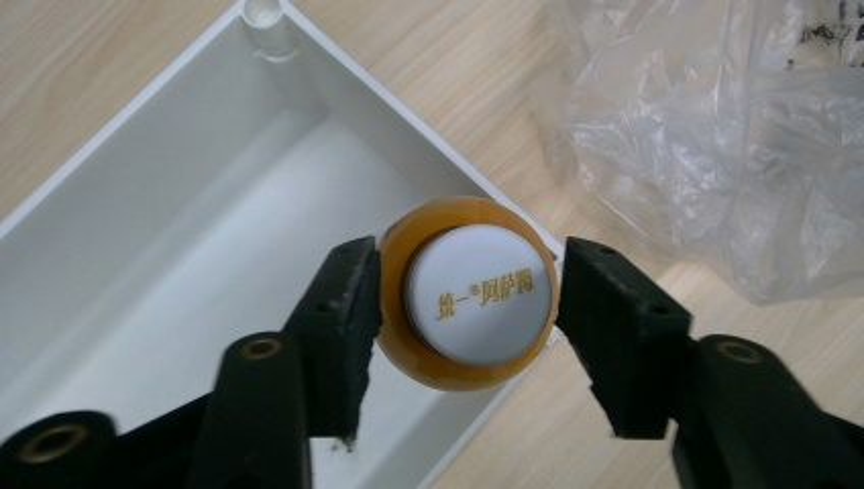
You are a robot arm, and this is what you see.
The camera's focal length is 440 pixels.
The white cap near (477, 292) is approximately 1 inch in width.
